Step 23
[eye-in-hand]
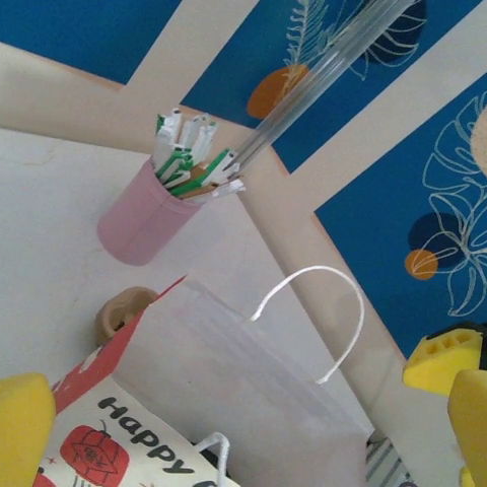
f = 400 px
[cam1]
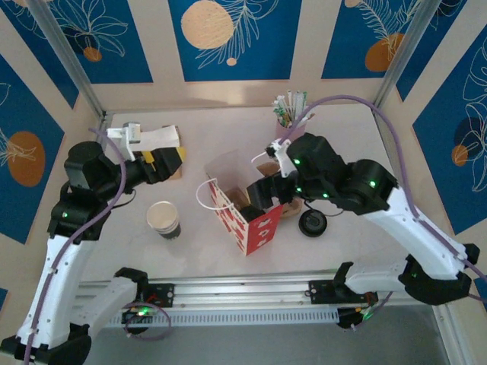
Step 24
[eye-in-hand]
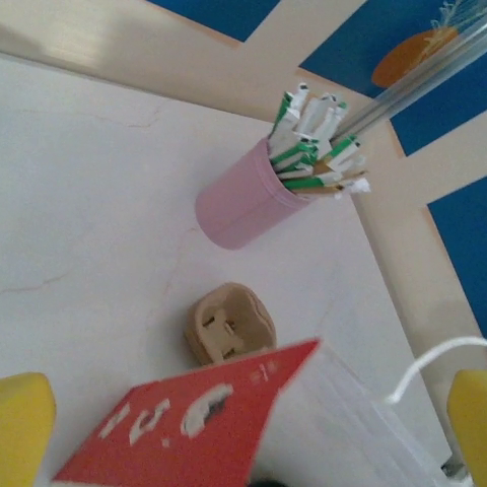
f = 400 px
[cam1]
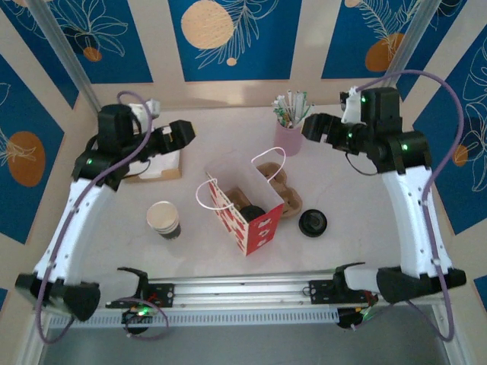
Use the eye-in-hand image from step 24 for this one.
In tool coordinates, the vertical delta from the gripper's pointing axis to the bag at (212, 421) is 12 cm down.
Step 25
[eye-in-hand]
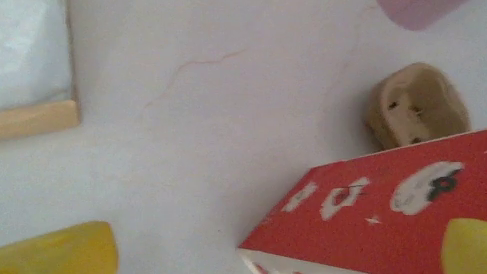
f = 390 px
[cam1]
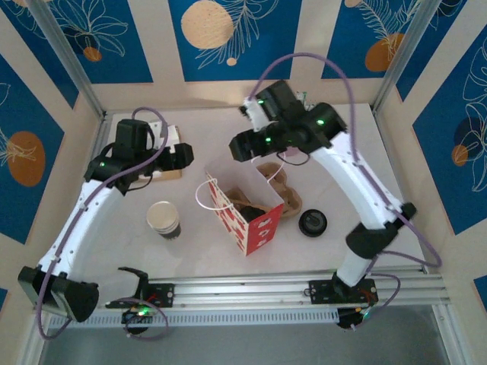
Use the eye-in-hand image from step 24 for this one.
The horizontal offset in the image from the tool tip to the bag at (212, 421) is 2 cm to the left.
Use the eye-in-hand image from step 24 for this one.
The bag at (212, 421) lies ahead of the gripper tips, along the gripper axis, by 9 cm.
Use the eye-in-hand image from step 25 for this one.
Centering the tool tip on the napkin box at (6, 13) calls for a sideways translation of 21 cm to the left.
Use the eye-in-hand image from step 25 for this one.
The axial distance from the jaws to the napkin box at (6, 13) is 23 cm.
